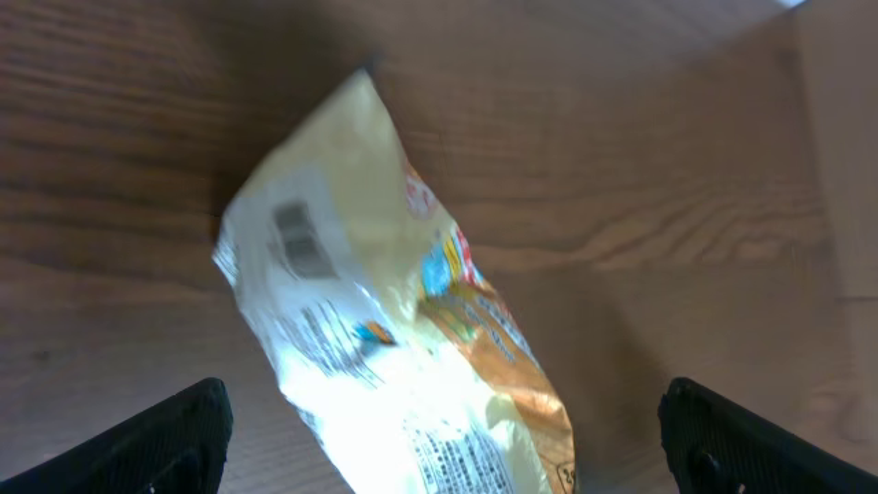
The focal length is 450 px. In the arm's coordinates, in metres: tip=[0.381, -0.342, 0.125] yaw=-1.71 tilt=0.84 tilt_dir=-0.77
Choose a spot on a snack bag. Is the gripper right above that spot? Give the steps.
Snack bag: pixel (413, 382)
Where the gripper would land: (330, 378)
Error right in the image: about 0.023 m
Error up in the image: about -0.001 m
Image right, in the arm's axes = (cos(yaw), sin(yaw)) = (cos(-1.71), sin(-1.71)) = (-0.139, -0.990)
Image up, in the arm's axes = (-sin(yaw), cos(yaw)) = (0.990, -0.139)
Move = error right * image right + error up * image up = 0.023 * (-0.139, -0.990) + (-0.001) * (0.990, -0.139) = (-0.004, -0.023) m
Target = tip + move = (0.381, -0.342) + (-0.004, -0.023) = (0.377, -0.365) m
Length of the move = sqrt((-0.004)^2 + (-0.023)^2) = 0.023 m
Lined up (within 0.02 m)? 0.023 >= 0.02, so no
